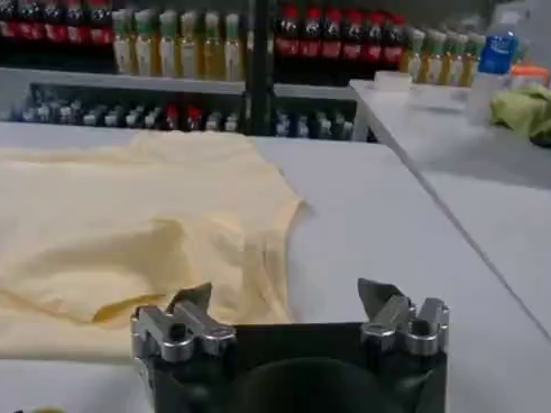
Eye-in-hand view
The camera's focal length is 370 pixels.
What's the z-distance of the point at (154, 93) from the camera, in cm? Somewhere near 148.2 cm.
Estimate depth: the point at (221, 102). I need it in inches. 58.9 in or so.
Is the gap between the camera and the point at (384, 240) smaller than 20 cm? no
